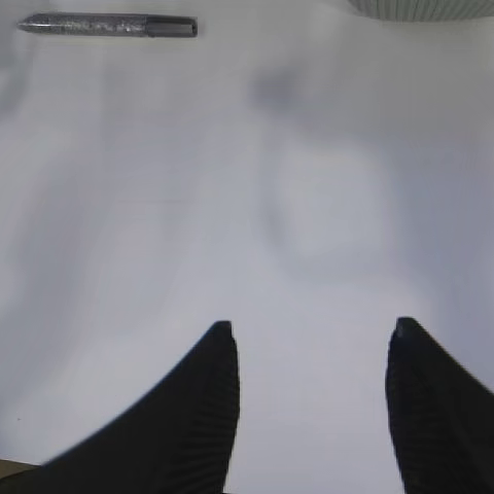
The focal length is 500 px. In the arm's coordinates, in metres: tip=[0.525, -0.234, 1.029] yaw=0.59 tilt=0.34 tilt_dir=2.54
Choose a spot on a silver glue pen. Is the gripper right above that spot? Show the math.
Silver glue pen: at (46, 23)
Going straight down, the gripper lands at: (346, 225)
Offset right in the image ≈ -0.214 m
Offset up in the image ≈ 0.142 m
Image right, in the arm's axes = (cos(yaw), sin(yaw)) = (cos(0.59), sin(0.59)) = (0.831, 0.556)
Image up, in the arm's axes = (-sin(yaw), cos(yaw)) = (-0.556, 0.831)
Move = offset right × image right + offset up × image up = -0.214 × (0.831, 0.556) + 0.142 × (-0.556, 0.831) = (-0.257, -0.001) m
New position = tip + move = (0.525, -0.234) + (-0.257, -0.001) = (0.268, -0.235) m
Length of the move = √((-0.257)² + (-0.001)²) = 0.257 m
Lined up (within 0.02 m)? 0.257 ≥ 0.02, so no
